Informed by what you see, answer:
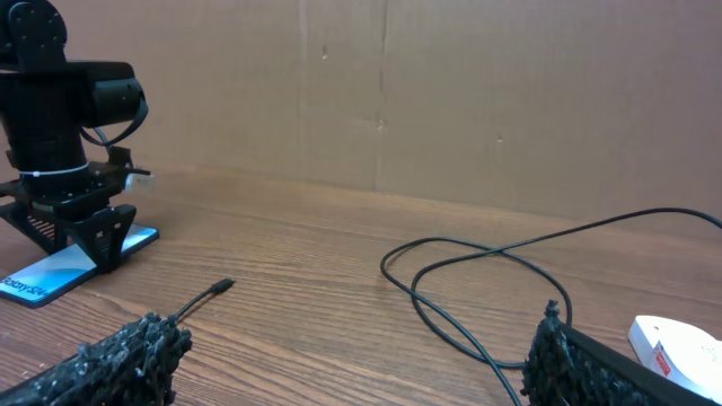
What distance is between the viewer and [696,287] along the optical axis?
0.429 m

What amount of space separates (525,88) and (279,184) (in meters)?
0.436

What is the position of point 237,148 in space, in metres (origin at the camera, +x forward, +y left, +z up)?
(0.722, 0.237, 0.105)

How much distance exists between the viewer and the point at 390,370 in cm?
31.2

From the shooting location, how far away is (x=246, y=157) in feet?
2.374

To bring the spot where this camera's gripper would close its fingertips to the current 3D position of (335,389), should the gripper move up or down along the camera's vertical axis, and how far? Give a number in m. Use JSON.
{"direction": "down", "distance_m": 0.117}

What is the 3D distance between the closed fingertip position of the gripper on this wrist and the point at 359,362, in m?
0.247

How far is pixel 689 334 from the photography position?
32.3cm

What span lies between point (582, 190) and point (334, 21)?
469 millimetres

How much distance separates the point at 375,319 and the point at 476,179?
1.102 feet

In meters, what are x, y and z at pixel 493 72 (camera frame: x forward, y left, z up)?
(0.539, -0.201, 0.190)

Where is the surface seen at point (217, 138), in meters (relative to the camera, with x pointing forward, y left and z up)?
(0.728, 0.280, 0.126)

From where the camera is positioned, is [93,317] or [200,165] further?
[200,165]

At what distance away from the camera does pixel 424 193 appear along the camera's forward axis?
2.099 feet

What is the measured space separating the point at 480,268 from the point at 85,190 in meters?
0.451

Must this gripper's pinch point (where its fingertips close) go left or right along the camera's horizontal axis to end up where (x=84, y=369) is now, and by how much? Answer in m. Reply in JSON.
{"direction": "left", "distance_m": 0.048}

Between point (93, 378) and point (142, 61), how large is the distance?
812mm

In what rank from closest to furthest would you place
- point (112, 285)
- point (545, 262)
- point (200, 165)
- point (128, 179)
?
point (112, 285)
point (128, 179)
point (545, 262)
point (200, 165)

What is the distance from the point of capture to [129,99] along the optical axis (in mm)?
398

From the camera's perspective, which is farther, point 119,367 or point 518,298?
point 518,298

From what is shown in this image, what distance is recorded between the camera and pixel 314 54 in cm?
61.0

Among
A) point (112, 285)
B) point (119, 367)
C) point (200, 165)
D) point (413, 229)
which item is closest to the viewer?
point (119, 367)

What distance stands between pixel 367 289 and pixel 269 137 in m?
0.400

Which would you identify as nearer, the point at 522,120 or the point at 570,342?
the point at 570,342

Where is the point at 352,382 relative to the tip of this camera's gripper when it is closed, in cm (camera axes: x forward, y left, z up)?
(20.4, 0.4, -11.4)

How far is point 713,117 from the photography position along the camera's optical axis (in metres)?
0.481

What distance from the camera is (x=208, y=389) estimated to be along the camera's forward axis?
0.290 metres
